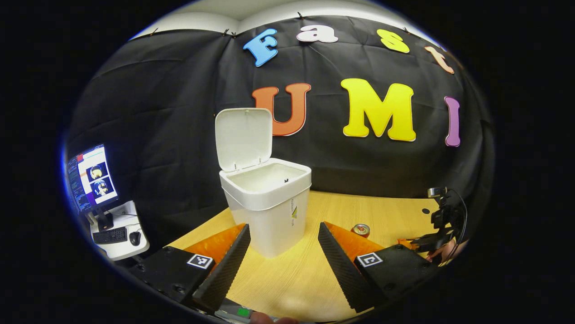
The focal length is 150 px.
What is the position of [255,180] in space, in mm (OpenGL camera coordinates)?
(-103, -69, -455)

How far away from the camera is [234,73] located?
0.69 meters

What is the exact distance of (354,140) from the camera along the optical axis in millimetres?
586

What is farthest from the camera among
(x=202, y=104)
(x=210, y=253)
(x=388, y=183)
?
(x=202, y=104)

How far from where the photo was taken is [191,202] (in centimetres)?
78.0

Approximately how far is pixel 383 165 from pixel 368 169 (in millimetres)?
82

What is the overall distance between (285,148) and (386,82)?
2.074ft

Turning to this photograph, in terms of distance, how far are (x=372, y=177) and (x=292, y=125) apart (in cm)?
48.6

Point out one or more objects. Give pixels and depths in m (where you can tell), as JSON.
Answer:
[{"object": "wooden table", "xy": [360, 212], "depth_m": 0.566}, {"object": "monitor", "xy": [90, 178]}, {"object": "white bin", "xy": [269, 212], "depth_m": 0.286}]

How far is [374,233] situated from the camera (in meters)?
0.42

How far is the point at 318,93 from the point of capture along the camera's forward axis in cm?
59.2

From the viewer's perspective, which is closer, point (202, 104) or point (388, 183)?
point (388, 183)

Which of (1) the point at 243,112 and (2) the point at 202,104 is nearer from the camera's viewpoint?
(1) the point at 243,112

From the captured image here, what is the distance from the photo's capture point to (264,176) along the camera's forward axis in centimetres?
47.7

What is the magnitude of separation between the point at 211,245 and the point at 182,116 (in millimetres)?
872

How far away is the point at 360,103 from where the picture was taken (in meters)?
0.52

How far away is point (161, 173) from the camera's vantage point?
613 mm

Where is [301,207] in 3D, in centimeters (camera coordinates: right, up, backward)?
(3.7, -13.7, -37.0)
